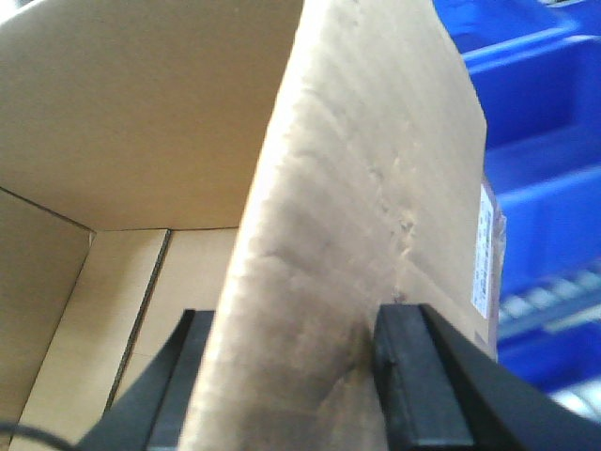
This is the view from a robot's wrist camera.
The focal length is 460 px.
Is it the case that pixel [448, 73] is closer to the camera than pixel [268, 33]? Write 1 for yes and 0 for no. 1
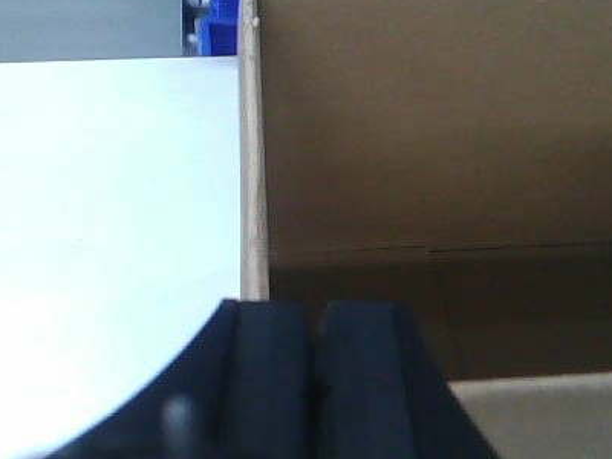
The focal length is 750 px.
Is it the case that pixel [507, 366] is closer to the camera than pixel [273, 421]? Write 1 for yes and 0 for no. 0
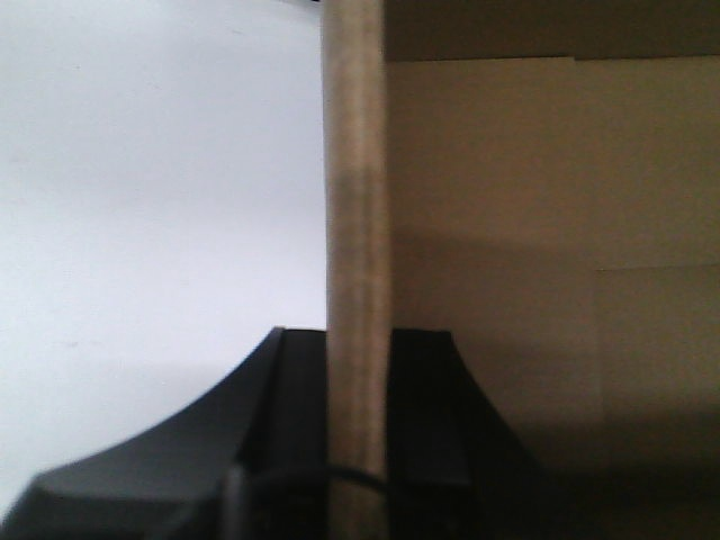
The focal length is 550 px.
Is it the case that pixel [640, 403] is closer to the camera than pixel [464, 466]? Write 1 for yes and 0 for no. 0
